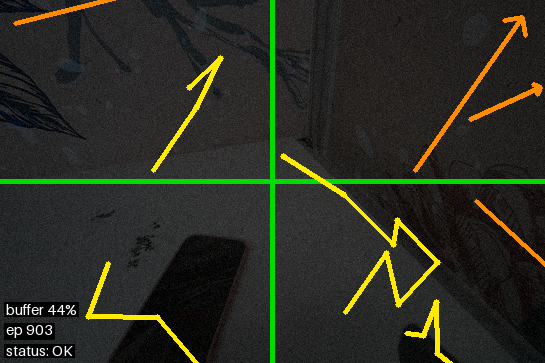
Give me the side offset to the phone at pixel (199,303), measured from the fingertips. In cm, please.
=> Left by 7.3 centimeters
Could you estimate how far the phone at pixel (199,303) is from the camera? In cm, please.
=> 21.0 centimeters
